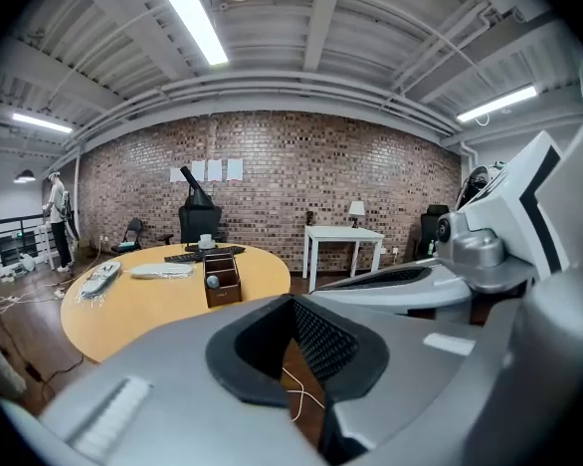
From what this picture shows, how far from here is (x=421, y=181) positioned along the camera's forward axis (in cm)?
211.8

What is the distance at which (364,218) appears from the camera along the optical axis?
2.16m

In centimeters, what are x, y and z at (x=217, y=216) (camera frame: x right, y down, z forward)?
(-90.6, -19.4, 171.6)

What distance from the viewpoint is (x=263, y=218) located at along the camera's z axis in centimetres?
205.3

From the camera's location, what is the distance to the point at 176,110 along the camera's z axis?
62.69 inches

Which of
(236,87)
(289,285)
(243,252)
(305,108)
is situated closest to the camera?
(289,285)

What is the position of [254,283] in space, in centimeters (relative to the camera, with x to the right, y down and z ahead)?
(-14.2, 19.4, 55.6)

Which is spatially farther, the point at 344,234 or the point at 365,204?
the point at 365,204

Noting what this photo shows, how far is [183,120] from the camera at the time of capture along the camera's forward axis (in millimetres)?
1669

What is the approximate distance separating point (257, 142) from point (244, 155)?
0.26 m

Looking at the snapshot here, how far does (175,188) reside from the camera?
187.7 cm

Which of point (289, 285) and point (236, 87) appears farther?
point (236, 87)

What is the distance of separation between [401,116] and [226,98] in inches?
110.65

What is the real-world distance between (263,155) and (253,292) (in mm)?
1904

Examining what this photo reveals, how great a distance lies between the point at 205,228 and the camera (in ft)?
5.38

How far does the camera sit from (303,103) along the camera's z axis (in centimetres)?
176.1

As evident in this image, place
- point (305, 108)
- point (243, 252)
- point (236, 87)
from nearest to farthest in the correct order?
point (243, 252), point (236, 87), point (305, 108)

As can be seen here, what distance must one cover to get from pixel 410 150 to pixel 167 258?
3.43 meters

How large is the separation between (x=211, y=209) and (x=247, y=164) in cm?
78.8

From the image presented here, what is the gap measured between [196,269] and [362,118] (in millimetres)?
2787

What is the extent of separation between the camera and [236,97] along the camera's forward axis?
1.66 meters

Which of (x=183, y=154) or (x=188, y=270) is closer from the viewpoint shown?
(x=188, y=270)

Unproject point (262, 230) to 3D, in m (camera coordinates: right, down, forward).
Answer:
(-0.412, -0.033, 2.083)
